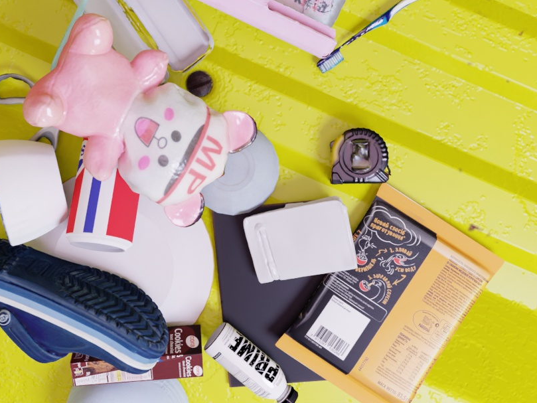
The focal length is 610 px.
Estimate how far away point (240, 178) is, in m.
0.659
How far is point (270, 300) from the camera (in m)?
0.700
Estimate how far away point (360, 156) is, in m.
0.655
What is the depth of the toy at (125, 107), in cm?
60.8
